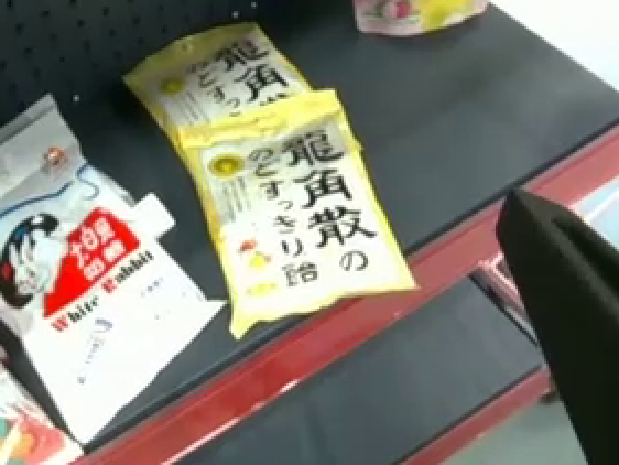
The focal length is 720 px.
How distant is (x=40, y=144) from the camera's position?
0.532 m

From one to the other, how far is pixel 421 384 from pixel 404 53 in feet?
1.380

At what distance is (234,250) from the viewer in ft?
1.711

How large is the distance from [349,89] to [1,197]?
0.310 m

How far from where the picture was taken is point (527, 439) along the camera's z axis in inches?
38.63

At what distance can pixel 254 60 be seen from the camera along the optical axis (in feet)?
2.067

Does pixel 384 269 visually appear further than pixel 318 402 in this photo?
No

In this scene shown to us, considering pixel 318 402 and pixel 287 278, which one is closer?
pixel 287 278

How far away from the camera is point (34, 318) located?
473 millimetres

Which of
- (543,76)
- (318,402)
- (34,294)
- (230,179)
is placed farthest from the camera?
(318,402)

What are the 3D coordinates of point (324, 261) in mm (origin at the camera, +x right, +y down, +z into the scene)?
(9, 21, 521)

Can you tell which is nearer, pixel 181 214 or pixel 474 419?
pixel 181 214

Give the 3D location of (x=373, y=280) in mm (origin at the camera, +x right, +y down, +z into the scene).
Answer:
(42, 34, 517)

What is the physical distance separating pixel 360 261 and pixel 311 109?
149 millimetres

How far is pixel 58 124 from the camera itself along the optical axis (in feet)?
1.767

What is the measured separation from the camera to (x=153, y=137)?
1.986 ft

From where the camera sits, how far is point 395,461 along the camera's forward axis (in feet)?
2.826

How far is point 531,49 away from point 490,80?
5.5 centimetres

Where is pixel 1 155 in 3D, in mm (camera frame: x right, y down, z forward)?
(-234, -59, 519)

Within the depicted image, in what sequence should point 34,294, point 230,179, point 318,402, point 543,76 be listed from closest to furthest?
1. point 34,294
2. point 230,179
3. point 543,76
4. point 318,402

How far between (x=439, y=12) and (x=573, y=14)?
779mm

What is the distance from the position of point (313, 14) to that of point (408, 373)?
0.454 m

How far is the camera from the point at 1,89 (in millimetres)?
566
